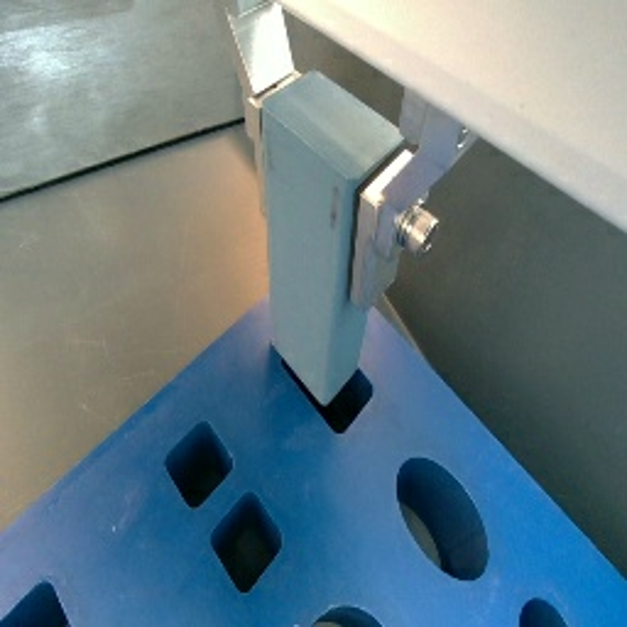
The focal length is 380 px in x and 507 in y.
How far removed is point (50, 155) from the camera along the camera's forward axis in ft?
0.96

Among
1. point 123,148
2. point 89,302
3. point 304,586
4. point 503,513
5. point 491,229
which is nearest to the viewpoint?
point 304,586

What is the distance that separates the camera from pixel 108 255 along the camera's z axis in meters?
0.27

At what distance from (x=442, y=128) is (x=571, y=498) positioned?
195 mm

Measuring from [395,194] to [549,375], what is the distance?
15.9 cm

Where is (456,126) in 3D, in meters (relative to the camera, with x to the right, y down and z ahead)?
(0.035, -0.032, 0.087)

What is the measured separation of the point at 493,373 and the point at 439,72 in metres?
0.19

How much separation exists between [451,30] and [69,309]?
25.9 cm

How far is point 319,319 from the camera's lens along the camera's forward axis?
146mm

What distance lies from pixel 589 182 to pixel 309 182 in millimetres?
70

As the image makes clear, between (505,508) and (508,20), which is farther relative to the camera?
(505,508)

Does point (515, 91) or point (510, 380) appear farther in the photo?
point (510, 380)

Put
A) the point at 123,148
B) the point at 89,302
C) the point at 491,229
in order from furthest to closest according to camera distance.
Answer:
the point at 123,148 > the point at 89,302 > the point at 491,229

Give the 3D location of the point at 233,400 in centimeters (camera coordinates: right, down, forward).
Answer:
(-3.5, 3.1, 18.3)

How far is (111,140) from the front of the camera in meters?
0.31

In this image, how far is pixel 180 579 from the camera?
14.7cm

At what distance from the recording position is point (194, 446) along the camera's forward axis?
0.597 feet

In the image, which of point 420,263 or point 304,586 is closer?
point 304,586

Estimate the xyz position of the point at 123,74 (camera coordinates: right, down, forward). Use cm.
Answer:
(-14.9, -14.6, 30.9)

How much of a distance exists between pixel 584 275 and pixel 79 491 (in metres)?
0.24

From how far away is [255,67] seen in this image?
0.12m

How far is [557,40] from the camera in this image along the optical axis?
0.06 metres

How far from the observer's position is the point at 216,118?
34.6 cm
